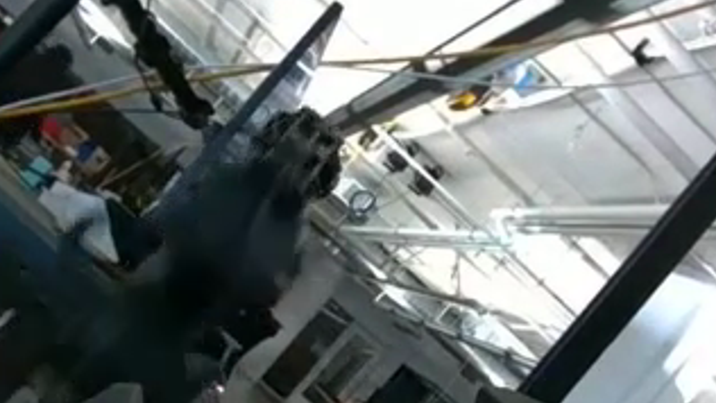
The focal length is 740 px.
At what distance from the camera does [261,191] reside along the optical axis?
388 mm

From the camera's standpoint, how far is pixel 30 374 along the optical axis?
52.0 centimetres

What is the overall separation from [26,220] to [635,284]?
21.99 inches

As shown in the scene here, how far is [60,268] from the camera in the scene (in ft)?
2.268

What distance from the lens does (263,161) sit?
39.2cm

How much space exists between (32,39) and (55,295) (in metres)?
0.325

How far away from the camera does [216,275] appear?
14.33 inches

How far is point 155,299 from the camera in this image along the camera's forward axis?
361 mm

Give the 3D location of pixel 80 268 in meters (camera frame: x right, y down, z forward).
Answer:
(-0.275, 0.065, 0.695)

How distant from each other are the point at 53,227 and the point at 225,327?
461 mm

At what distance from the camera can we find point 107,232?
2.607ft

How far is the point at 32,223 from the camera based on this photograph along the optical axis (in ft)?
2.357

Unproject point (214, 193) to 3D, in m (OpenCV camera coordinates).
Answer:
(-0.077, -0.004, 0.389)

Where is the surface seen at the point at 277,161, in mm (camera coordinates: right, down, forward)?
(-43, -20, 388)

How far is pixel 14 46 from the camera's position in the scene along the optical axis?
0.813 m
